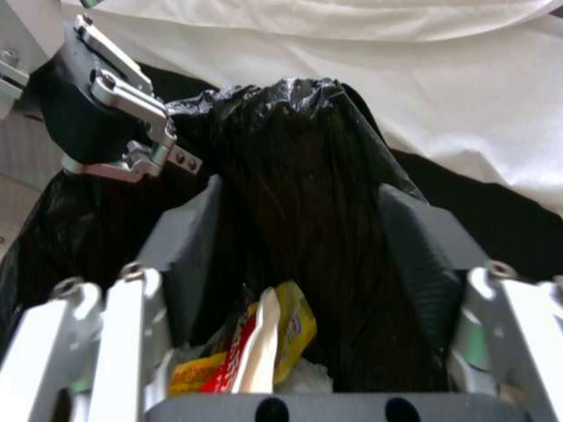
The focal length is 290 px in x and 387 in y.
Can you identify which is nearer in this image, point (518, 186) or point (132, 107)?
point (132, 107)

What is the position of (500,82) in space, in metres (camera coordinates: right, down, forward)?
(0.328, -0.145, 0.426)

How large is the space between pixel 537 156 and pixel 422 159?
0.173 m

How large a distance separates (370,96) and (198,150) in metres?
0.301

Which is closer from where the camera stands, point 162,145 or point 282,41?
point 162,145

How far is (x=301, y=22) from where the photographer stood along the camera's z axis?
1.268 feet

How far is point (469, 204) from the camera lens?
0.501 m

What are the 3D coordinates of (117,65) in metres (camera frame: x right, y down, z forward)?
(-0.094, -0.063, 0.163)

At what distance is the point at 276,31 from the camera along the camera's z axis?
0.399 meters

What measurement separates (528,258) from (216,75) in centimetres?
61.8

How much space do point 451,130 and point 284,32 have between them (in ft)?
0.920

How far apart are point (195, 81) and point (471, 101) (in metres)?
0.425

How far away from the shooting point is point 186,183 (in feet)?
0.701

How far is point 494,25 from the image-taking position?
0.389m

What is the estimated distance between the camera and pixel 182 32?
0.402 m

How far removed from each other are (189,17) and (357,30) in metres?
0.229

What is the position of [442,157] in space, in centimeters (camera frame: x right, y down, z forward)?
(25.6, -6.3, 45.2)

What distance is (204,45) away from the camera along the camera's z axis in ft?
1.357

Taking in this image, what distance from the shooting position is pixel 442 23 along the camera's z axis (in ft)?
1.269

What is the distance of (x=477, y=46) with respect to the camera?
40.9 centimetres

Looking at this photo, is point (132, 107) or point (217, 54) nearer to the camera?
point (132, 107)
